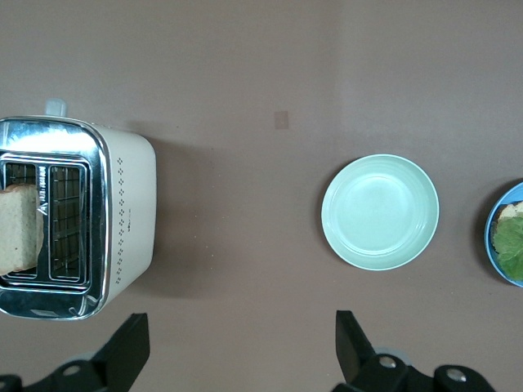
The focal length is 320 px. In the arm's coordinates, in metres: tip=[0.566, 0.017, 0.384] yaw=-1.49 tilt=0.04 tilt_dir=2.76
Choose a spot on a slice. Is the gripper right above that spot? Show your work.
Slice: pixel (20, 220)
Going straight down, the gripper lands at: (262, 208)
Error right in the picture ≈ -0.279 m
Error up in the picture ≈ 0.018 m, after correcting for the viewing angle (in raw pixels, the point is below the landing spot)
Picture right, in the arm's axes = (cos(yaw), sin(yaw)) = (cos(-1.49), sin(-1.49)) = (0.081, -0.997)
Picture up, in the arm's axes = (-sin(yaw), cos(yaw)) = (0.997, 0.081)
Move = error right × picture right + error up × picture up = -0.279 × (0.081, -0.997) + 0.018 × (0.997, 0.081) = (-0.005, 0.280) m
Target = tip + move = (0.566, 0.017) + (-0.005, 0.280) = (0.561, 0.297) m
Distance to move = √((-0.005)² + 0.280²) = 0.280 m
Lined up (within 0.02 m)? 0.280 ≥ 0.02, so no
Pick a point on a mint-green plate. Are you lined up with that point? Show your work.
Mint-green plate: pixel (380, 208)
Going straight down, the gripper lands at: (262, 208)
Error right in the picture ≈ 0.204 m
Error up in the picture ≈ -0.004 m
Picture right, in the arm's axes = (cos(yaw), sin(yaw)) = (cos(-1.49), sin(-1.49)) = (0.081, -0.997)
Picture up, in the arm's axes = (-sin(yaw), cos(yaw)) = (0.997, 0.081)
Move = error right × picture right + error up × picture up = 0.204 × (0.081, -0.997) + (-0.004) × (0.997, 0.081) = (0.013, -0.204) m
Target = tip + move = (0.566, 0.017) + (0.013, -0.204) = (0.579, -0.187) m
Distance to move = √(0.013² + (-0.204)²) = 0.204 m
Lined up (within 0.02 m)? 0.204 ≥ 0.02, so no
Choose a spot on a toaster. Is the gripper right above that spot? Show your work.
Toaster: pixel (91, 171)
Going straight down, the gripper lands at: (262, 208)
Error right in the picture ≈ -0.193 m
Error up in the picture ≈ 0.073 m
Picture right, in the arm's axes = (cos(yaw), sin(yaw)) = (cos(-1.49), sin(-1.49)) = (0.081, -0.997)
Picture up, in the arm's axes = (-sin(yaw), cos(yaw)) = (0.997, 0.081)
Move = error right × picture right + error up × picture up = -0.193 × (0.081, -0.997) + 0.073 × (0.997, 0.081) = (0.057, 0.198) m
Target = tip + move = (0.566, 0.017) + (0.057, 0.198) = (0.623, 0.215) m
Distance to move = √(0.057² + 0.198²) = 0.206 m
Lined up (within 0.02 m)? 0.206 ≥ 0.02, so no
